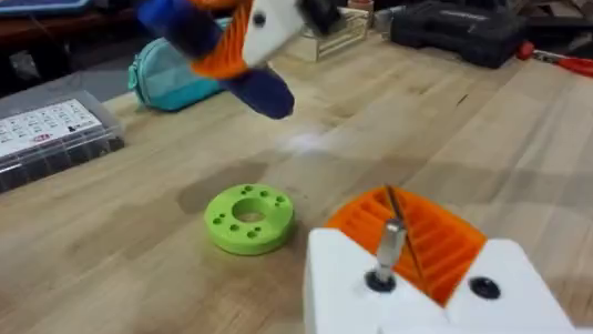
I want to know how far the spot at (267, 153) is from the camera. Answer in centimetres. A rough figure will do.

The depth is 52 cm.

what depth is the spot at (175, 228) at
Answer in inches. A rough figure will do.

Depth: 16 in.

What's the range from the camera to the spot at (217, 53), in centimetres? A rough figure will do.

Maybe 32 cm.

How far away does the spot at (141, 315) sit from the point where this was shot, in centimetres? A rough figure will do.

32 cm, roughly.

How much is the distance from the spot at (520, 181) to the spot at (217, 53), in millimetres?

Straight line: 387 mm.

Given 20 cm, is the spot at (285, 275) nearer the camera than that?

no

